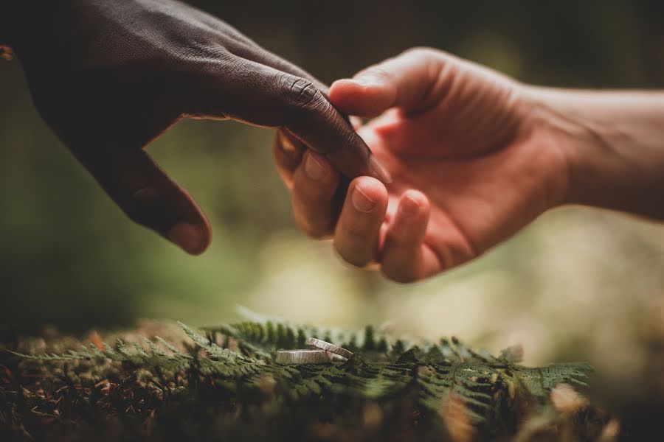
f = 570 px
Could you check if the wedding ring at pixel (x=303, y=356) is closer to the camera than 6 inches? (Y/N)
N
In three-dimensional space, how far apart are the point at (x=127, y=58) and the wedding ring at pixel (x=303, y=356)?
6.0 inches
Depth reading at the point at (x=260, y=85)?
10.2 inches
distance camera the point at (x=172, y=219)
10.9 inches
